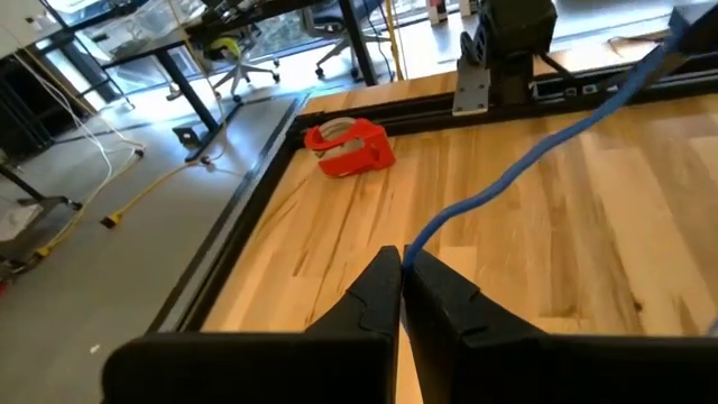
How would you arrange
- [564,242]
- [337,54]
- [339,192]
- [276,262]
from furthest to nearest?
[337,54], [339,192], [276,262], [564,242]

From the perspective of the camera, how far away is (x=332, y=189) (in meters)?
0.540

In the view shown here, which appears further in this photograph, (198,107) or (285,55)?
(285,55)

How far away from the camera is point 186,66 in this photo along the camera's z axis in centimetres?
324.9

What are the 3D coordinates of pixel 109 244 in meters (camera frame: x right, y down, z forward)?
(-1.613, 0.245, 2.293)

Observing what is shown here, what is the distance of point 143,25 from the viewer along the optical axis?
86.51 inches

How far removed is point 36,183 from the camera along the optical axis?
345.7cm

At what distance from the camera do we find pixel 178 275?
1854mm

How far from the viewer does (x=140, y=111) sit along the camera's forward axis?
13.080 ft

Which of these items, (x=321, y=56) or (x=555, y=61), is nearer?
(x=555, y=61)

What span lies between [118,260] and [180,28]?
1.402m

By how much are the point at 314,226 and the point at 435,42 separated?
9.095 feet

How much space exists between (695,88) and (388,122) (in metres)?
0.394

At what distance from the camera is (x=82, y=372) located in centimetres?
158.3

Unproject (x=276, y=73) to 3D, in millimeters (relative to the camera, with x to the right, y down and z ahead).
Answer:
(-784, -1207, 3308)

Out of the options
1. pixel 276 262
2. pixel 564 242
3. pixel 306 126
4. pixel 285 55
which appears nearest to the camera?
pixel 564 242

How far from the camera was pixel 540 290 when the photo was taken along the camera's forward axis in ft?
1.086

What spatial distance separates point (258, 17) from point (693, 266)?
78.09 inches

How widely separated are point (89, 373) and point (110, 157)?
243.8 cm

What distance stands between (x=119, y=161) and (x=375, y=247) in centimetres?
357.8

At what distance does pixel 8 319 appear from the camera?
6.759 ft

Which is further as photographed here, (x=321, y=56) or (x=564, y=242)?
(x=321, y=56)

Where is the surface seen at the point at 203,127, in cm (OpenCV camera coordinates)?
(-133.1, -65.6, 303.2)
